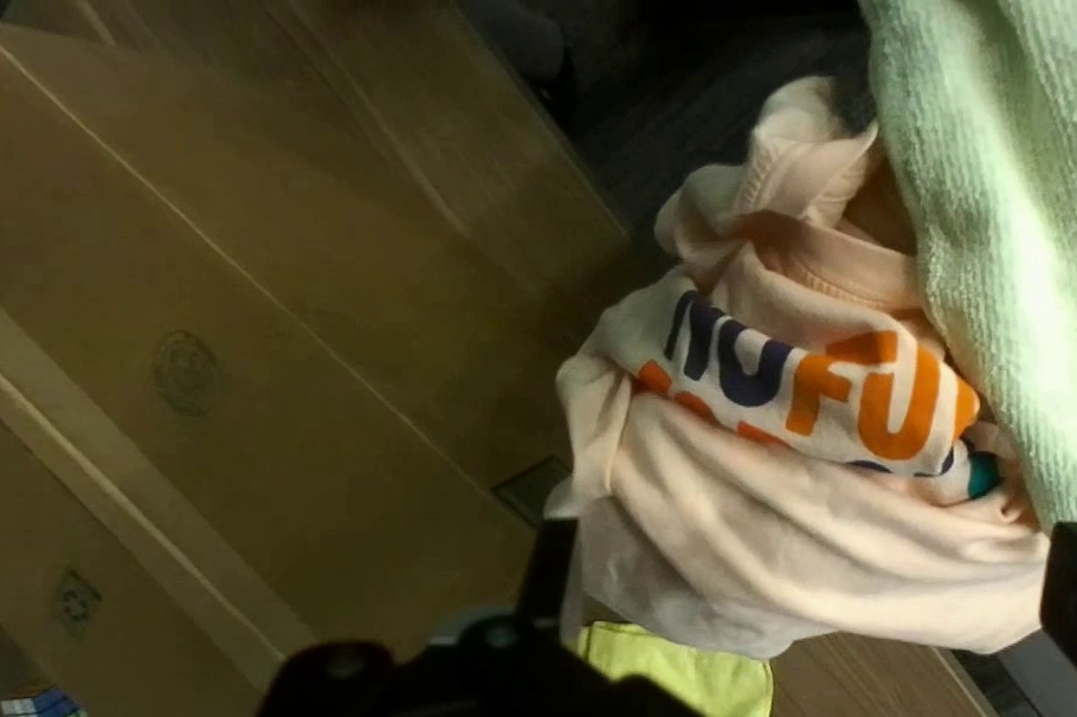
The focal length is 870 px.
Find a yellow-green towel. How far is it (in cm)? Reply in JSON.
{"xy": [720, 682], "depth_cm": 72.7}
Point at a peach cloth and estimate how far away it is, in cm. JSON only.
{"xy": [761, 546], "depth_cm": 29.2}
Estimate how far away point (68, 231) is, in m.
0.51
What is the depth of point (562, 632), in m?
0.13
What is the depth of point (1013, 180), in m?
0.23
